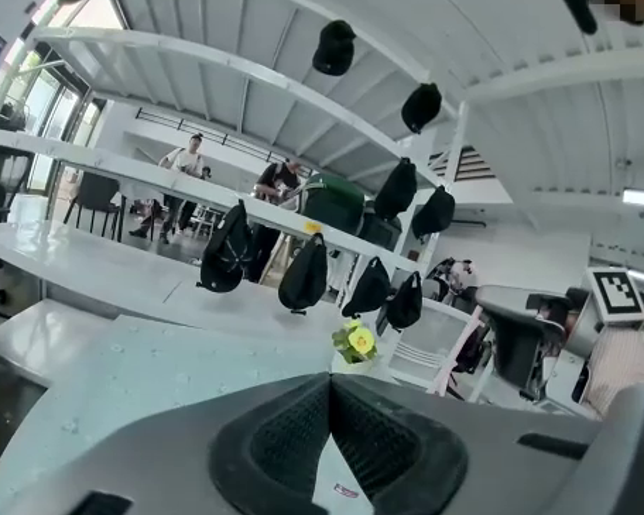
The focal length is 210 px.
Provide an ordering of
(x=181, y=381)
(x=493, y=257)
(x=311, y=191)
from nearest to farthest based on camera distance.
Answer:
(x=181, y=381), (x=311, y=191), (x=493, y=257)

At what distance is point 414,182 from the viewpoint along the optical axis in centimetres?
75.0

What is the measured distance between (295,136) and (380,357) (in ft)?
3.829

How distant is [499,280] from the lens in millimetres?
3321

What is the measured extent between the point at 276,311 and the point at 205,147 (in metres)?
5.499

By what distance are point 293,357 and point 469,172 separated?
4.668m

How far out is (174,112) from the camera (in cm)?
90.9

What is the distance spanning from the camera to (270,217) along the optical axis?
2.116ft

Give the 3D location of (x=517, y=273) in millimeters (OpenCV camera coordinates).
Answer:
(3570, 226, 3071)

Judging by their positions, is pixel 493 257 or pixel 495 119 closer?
pixel 495 119

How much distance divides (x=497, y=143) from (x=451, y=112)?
1.846 metres

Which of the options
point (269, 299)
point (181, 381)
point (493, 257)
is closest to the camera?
point (181, 381)

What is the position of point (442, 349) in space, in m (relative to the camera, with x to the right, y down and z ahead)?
(0.688, 0.515, 1.047)

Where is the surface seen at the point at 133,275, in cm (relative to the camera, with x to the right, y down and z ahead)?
(-70.2, 5.7, 64.2)

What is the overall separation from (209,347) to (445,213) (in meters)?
0.979

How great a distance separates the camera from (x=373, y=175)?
1158mm

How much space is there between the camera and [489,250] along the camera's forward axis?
11.873 feet

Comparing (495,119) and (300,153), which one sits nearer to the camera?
(300,153)

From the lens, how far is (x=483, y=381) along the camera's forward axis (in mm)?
1317

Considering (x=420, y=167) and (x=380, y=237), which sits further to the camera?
(x=380, y=237)

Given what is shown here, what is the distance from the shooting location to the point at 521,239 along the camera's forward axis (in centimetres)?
313.9

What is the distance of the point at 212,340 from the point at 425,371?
1.155 m

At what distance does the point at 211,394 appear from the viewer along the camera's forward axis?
0.306m
